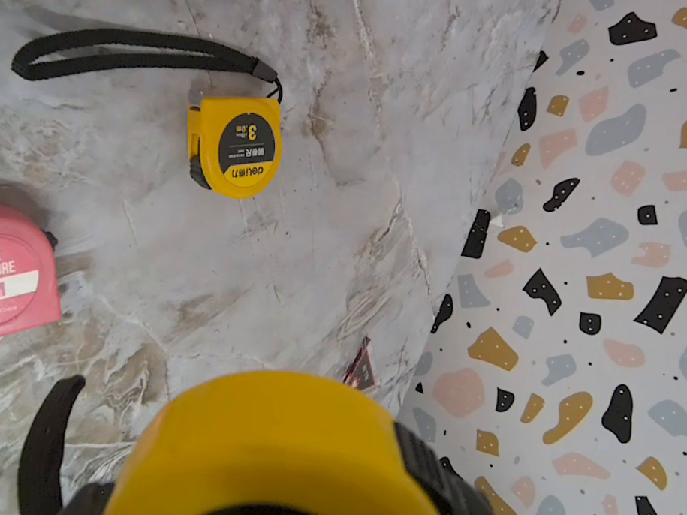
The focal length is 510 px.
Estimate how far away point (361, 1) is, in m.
0.339
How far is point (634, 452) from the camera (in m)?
0.483
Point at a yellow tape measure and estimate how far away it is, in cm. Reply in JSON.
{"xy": [232, 123], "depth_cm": 27.5}
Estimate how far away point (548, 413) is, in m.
0.536
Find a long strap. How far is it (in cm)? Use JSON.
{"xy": [206, 55], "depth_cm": 27.8}
